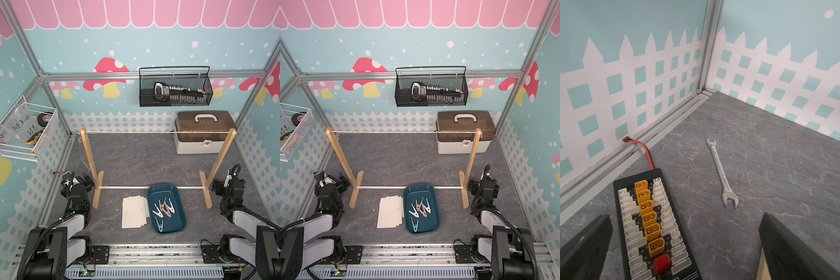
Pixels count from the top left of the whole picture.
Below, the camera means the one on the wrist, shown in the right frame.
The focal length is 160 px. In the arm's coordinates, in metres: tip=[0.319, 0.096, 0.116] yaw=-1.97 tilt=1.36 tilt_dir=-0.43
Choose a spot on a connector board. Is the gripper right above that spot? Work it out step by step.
Connector board: at (651, 228)
Where the gripper would land: (670, 266)
Offset right in the picture ≈ -0.021 m
Offset up in the picture ≈ 0.030 m
Picture right, in the arm's axes = (cos(yaw), sin(yaw)) = (cos(-1.97), sin(-1.97)) = (-0.389, -0.921)
Picture up, in the arm's axes = (-sin(yaw), cos(yaw)) = (0.921, -0.389)
Move = offset right × picture right + offset up × picture up = -0.021 × (-0.389, -0.921) + 0.030 × (0.921, -0.389) = (0.036, 0.008) m
Target = tip + move = (0.319, 0.096) + (0.036, 0.008) = (0.355, 0.104) m
Length of the move = √(0.036² + 0.008²) = 0.037 m
Lined up (within 0.02 m)? 0.037 ≥ 0.02, so no
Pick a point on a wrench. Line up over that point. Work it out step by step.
Wrench: at (722, 175)
Where the gripper would land: (670, 266)
Offset right in the picture ≈ 0.080 m
Offset up in the picture ≈ 0.119 m
Picture right, in the arm's axes = (cos(yaw), sin(yaw)) = (cos(-1.97), sin(-1.97)) = (-0.389, -0.921)
Picture up, in the arm's axes = (-sin(yaw), cos(yaw)) = (0.921, -0.389)
Move = offset right × picture right + offset up × picture up = 0.080 × (-0.389, -0.921) + 0.119 × (0.921, -0.389) = (0.078, -0.120) m
Target = tip + move = (0.319, 0.096) + (0.078, -0.120) = (0.397, -0.024) m
Length of the move = √(0.078² + (-0.120)²) = 0.143 m
Lined up before the move (within 0.02 m)? 0.143 ≥ 0.02, so no
